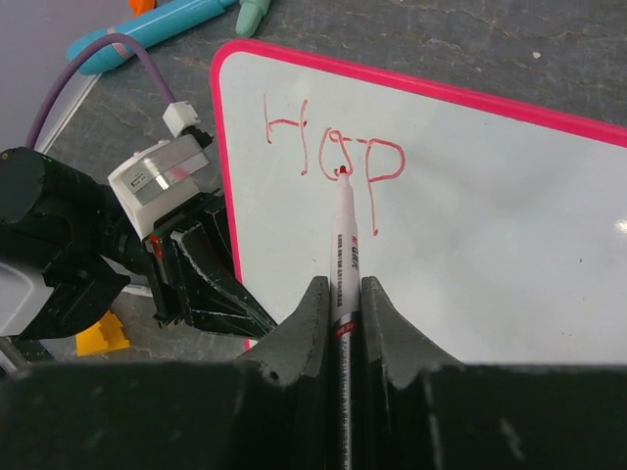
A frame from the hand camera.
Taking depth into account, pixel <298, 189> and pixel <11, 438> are 21.8 centimeters apart.
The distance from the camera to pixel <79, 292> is 35.6 centimeters.
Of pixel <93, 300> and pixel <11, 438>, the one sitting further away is pixel <93, 300>.
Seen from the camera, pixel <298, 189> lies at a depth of 24.7 centimeters.
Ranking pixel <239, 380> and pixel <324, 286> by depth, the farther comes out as pixel <324, 286>.
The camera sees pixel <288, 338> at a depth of 9.1 centimeters.
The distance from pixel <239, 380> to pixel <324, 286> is 9.3 centimeters.
